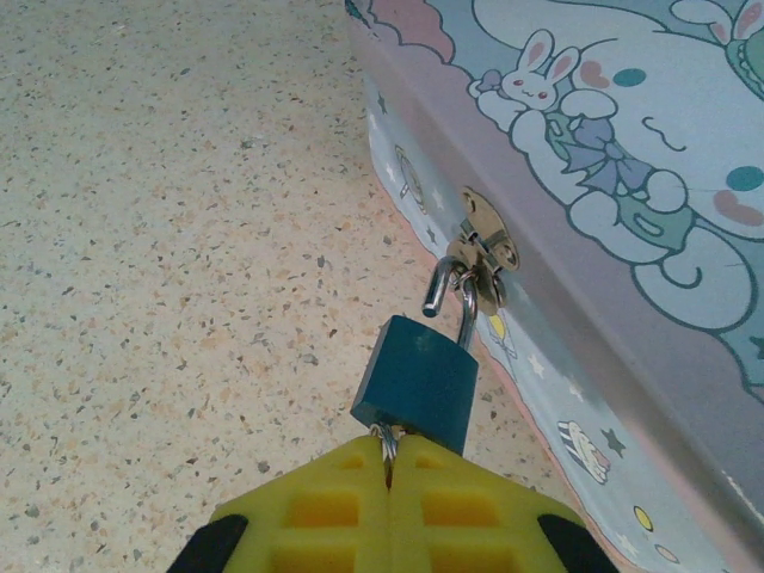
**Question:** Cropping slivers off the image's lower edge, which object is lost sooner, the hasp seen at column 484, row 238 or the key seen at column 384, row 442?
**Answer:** the key

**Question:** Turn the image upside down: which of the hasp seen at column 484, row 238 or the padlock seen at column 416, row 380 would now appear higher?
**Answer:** the padlock

